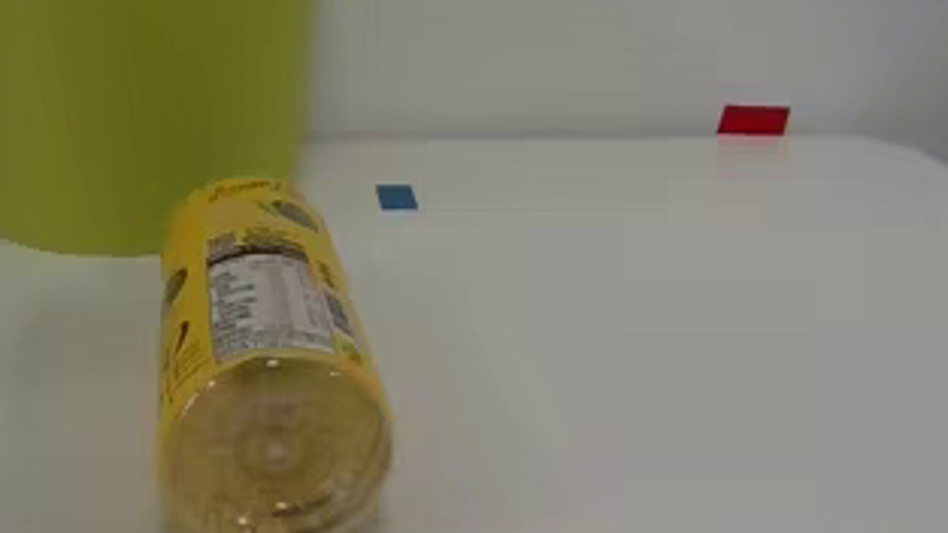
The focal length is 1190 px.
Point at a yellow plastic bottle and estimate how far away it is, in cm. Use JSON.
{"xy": [274, 401], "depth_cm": 30.9}
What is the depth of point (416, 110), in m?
0.700
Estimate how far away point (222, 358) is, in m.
0.306
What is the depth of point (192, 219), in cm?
40.8
